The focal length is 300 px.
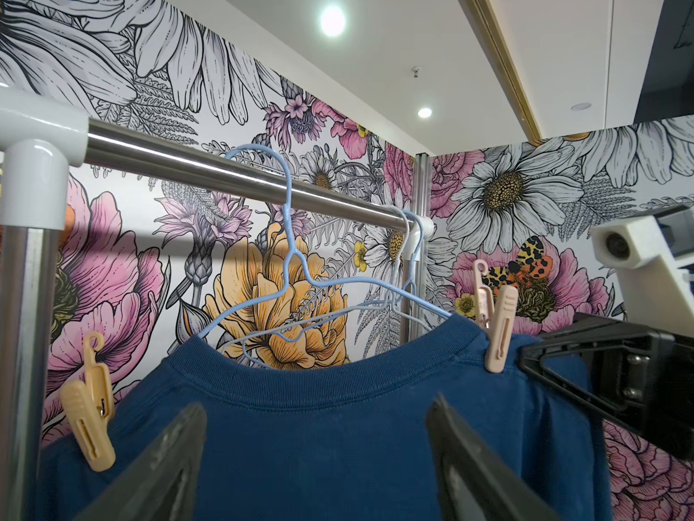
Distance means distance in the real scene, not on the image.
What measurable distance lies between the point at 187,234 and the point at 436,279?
68.7 cm

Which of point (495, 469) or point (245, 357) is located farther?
point (245, 357)

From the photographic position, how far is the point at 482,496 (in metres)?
0.076

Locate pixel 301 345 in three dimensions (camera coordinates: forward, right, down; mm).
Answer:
(563, -87, 148)

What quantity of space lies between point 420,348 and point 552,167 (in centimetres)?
68.7

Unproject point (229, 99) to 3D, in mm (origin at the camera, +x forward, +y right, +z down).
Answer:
(425, -174, -222)

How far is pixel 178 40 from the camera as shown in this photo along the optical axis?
1.168ft

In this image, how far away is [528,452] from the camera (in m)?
0.223

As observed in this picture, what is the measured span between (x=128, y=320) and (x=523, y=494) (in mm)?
389

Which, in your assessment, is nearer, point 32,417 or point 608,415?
point 32,417

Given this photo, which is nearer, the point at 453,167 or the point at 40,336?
the point at 40,336

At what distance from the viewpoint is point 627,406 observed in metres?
0.221

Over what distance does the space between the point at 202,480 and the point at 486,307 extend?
0.235 metres

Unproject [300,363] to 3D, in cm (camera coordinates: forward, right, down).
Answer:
(56.2, -8.9, 18.0)

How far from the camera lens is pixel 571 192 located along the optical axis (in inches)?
27.93

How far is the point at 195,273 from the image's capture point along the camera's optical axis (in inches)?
15.44

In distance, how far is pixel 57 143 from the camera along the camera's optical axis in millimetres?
122

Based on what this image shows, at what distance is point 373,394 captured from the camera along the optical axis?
0.243m

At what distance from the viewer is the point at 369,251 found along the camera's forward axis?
0.738m

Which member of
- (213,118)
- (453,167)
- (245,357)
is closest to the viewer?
(213,118)

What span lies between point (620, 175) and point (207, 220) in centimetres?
80.3

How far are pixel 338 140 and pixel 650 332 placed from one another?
0.549 m

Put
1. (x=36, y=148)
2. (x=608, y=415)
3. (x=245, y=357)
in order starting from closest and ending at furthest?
(x=36, y=148), (x=608, y=415), (x=245, y=357)
